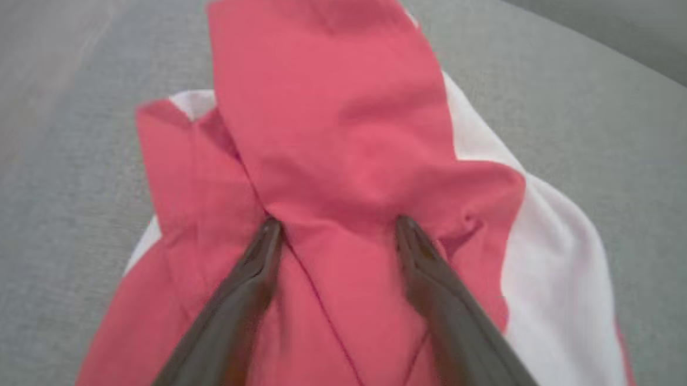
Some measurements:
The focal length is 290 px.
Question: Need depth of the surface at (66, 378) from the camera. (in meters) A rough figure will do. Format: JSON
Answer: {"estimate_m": 0.09}

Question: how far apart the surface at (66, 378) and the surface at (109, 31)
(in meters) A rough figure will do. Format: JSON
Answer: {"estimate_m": 0.16}

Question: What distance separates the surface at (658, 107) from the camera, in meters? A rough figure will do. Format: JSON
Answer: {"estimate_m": 0.19}

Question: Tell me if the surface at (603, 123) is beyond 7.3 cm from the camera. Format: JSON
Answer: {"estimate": true}

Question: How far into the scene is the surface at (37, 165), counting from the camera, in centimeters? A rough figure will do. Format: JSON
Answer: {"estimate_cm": 11}

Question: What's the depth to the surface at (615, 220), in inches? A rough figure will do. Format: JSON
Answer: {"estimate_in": 6}

